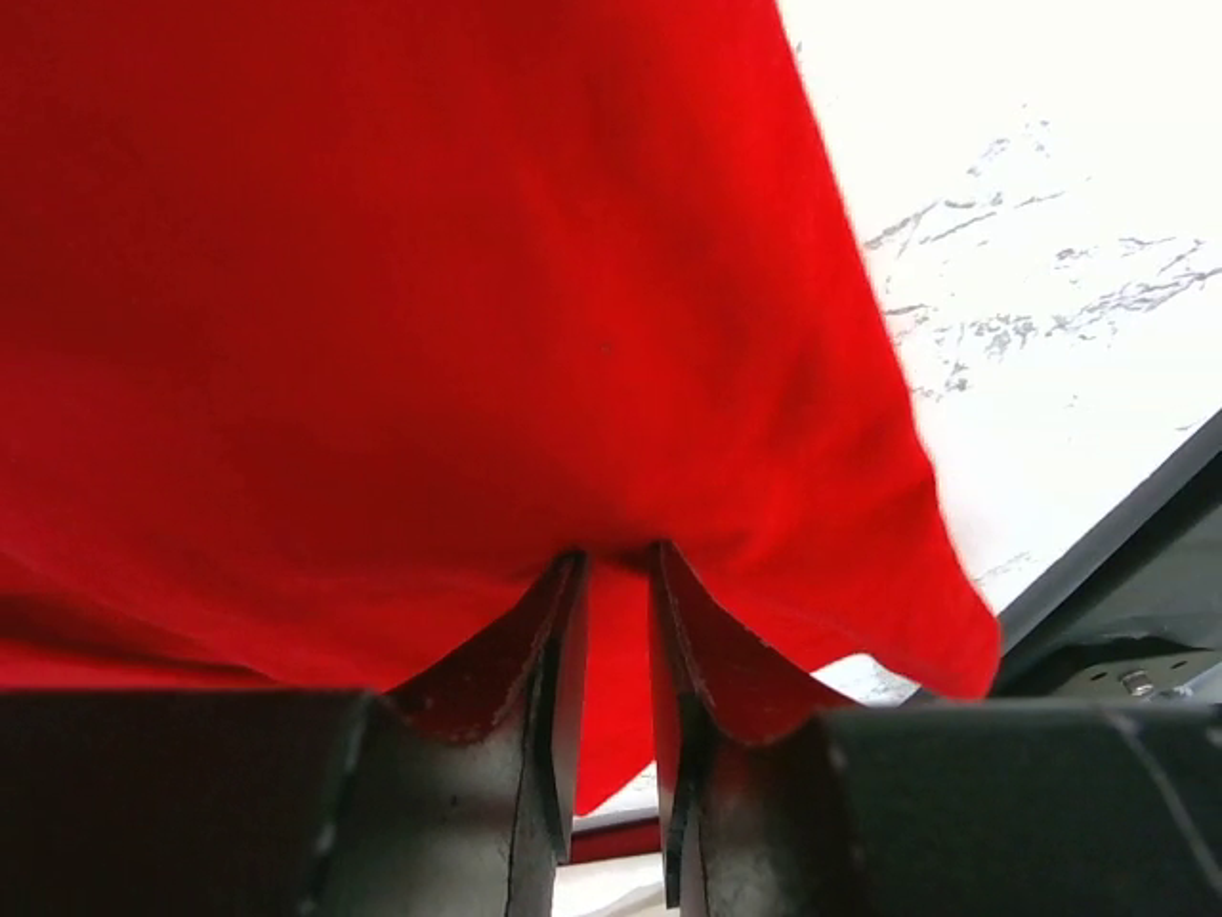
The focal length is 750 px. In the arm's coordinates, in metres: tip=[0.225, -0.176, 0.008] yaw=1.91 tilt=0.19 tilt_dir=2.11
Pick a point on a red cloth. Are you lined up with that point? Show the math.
Red cloth: at (401, 300)
Where the gripper would land: (613, 554)
Offset right in the picture ~ -0.027 m
Offset up in the picture ~ 0.064 m
Picture right, in the arm's axes = (cos(yaw), sin(yaw)) = (cos(1.91), sin(1.91)) = (-0.333, 0.943)
Picture up, in the arm's axes = (-sin(yaw), cos(yaw)) = (-0.943, -0.333)
Move = offset right * picture right + offset up * picture up = -0.027 * (-0.333, 0.943) + 0.064 * (-0.943, -0.333) = (-0.051, -0.047) m
New position = tip + move = (0.225, -0.176) + (-0.051, -0.047) = (0.174, -0.223) m
Distance to move = sqrt((-0.051)**2 + (-0.047)**2) = 0.069 m
Lined up (within 0.02 m)? 0.069 >= 0.02, so no
